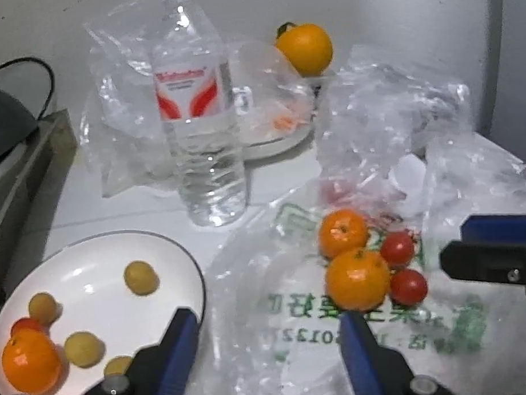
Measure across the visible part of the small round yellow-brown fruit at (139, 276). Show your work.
Actual span ≈ 2.8 cm
Edge pixels: (129, 263), (151, 293)
Span in pixels = √((151 - 129)² + (293 - 263)²) = 37 px
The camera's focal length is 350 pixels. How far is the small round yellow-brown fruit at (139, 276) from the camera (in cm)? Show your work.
Depth = focal length × actual span / span in pixels = 350 × 2.8 / 37 = 26.5 cm
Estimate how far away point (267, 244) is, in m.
0.270
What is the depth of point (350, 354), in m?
0.104
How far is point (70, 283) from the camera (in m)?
0.266
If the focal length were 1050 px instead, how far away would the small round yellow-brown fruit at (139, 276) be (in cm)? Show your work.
Depth = focal length × actual span / span in pixels = 1050 × 2.8 / 37 = 79.5 cm
